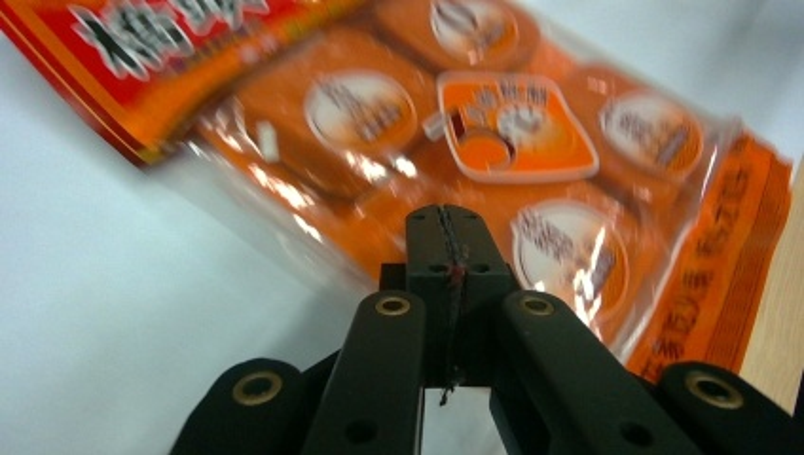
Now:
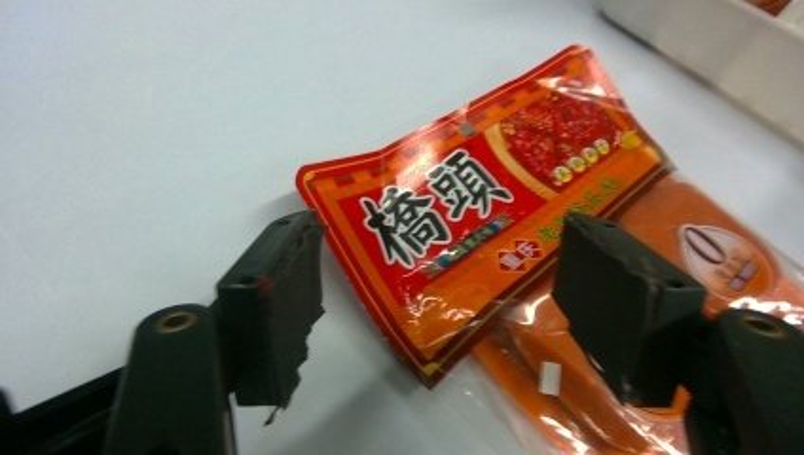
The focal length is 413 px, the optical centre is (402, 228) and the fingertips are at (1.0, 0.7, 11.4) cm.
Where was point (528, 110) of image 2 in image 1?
out of view
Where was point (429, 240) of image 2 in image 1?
[165, 51]
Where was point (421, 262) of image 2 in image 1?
[156, 72]
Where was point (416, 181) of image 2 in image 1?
out of view
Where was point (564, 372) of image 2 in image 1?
[281, 132]
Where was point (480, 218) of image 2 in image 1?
[230, 30]
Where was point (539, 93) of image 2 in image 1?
out of view
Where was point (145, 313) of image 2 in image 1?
out of view
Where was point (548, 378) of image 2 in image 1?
[268, 141]
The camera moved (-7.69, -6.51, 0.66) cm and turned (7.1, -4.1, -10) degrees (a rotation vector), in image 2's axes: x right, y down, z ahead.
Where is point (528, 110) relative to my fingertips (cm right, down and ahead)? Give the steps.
In image 1: out of view, so can't triangulate
Depth ≈ 20.5 cm
Right of the camera = (x − centre x) × depth ÷ focal length = (528 − 402) × 20.5 ÷ 413 = 6.3 cm
Down from the camera = (y − centre y) × depth ÷ focal length = (110 − 228) × 20.5 ÷ 413 = -5.9 cm
Offset = (right, down, depth) − fingertips = (6.3, -5.9, 20.5) − (1.0, 0.7, 11.4) = (5.3, -6.6, 9.1) cm
Between the fingers? no
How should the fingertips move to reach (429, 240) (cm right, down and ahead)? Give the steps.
In image 1: (165, 51)
Lens distortion: small
With the camera's turn undone = (165, 51) rotated by (-7.1, 4.1, 10) degrees = (240, 81)
Shift in x = 240 − 429 = -189 px
Pixels from centre = 240 − 402 = -162 px
Depth = (focal length × move right − pixels from centre × move ahead) ÷ shift = (413 × (-7.69) − (-162) × 0.66) ÷ (-189) = (-3175.97 − (-106.92)) ÷ (-189) = -3069.05 ÷ (-189) = 16.2 cm
Right of the camera = (x − centre x) × depth ÷ focal length = (429 − 402) × 16.2 ÷ 413 = 1.1 cm
Down from the camera = (y − centre y) × depth ÷ focal length = (240 − 228) × 16.2 ÷ 413 = 0.5 cm
Offset = (right, down, depth) − fingertips = (1.1, 0.5, 16.2) − (1.0, 0.7, 11.4) = (0.1, -0.2, 4.8) cm
Between the fingers? no
